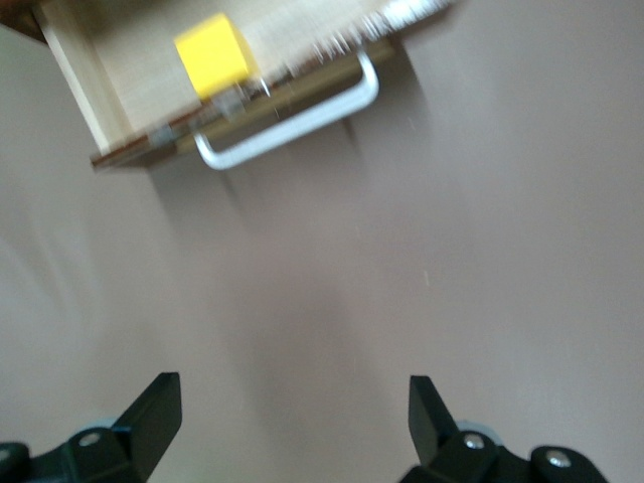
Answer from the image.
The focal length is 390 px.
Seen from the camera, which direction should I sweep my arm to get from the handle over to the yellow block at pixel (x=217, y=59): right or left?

Left.

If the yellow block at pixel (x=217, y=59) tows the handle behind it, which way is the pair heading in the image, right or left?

Left.

